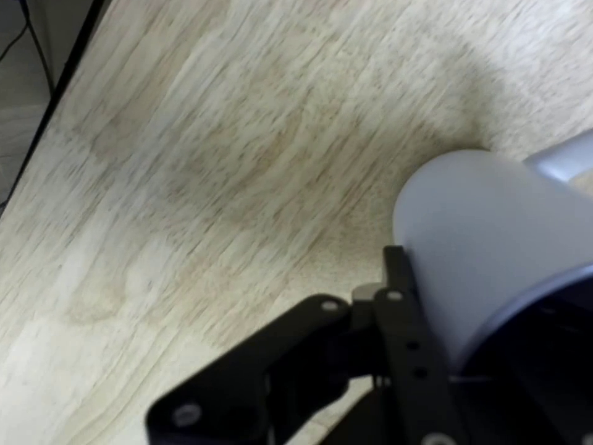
**Question:** How far off is the spot at 53,242 from whoever took this picture? Tell me briefly.
**Answer:** Approximately 24.6 centimetres.

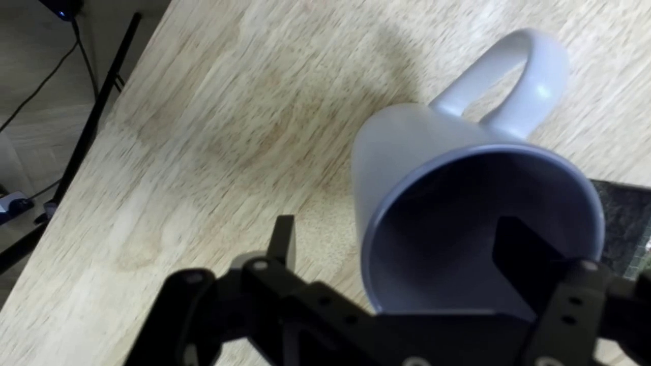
**Question:** How far off is the spot at 11,277 from whoever took this picture? Tell me briefly.
**Answer:** Approximately 112.2 centimetres.

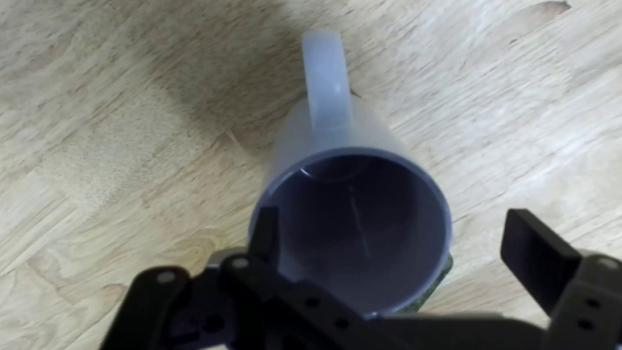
**Question:** How far off is the spot at 279,40 from whoever took this picture? Tell me briefly.
**Answer:** Approximately 26.1 centimetres.

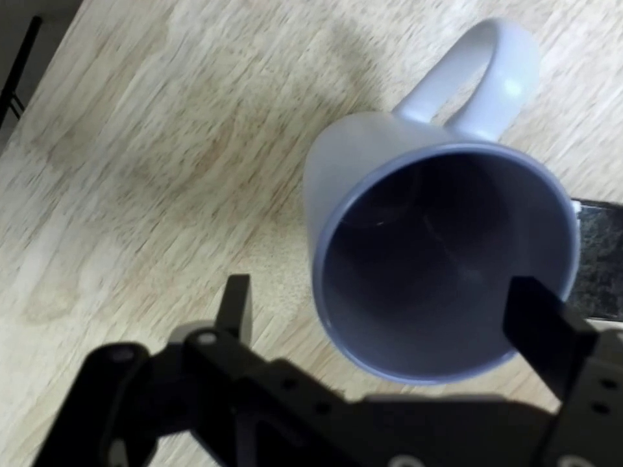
**Question:** How far off is the spot at 117,260 from whoever took this picture? Tell me briefly.
**Answer:** Approximately 27.6 centimetres.

